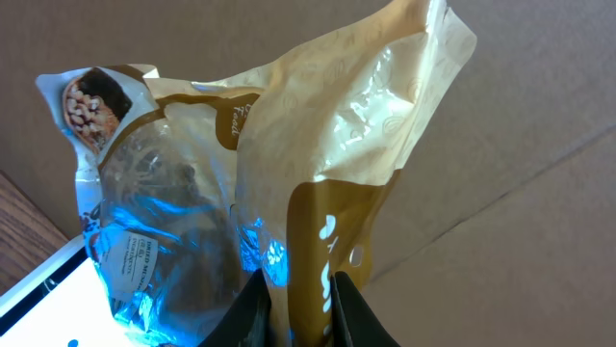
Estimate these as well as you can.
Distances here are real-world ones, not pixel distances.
Between the spot at (212,58) and the spot at (423,156), the distance is six inches.
The vector from the spot at (42,266) to the spot at (33,134) has a length of six inches.
From the lens, the spot at (423,156) is about eight inches away.
